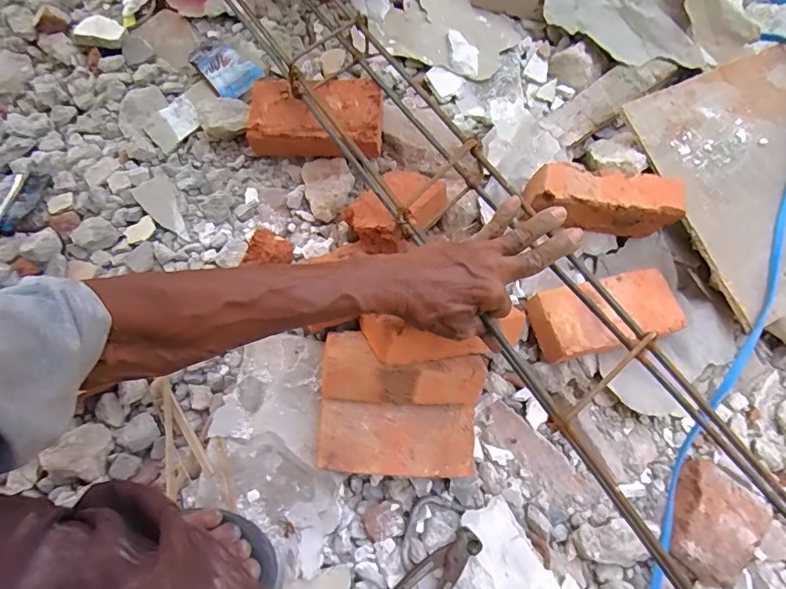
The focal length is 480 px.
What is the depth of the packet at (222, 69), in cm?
65.4
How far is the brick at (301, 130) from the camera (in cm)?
60.4
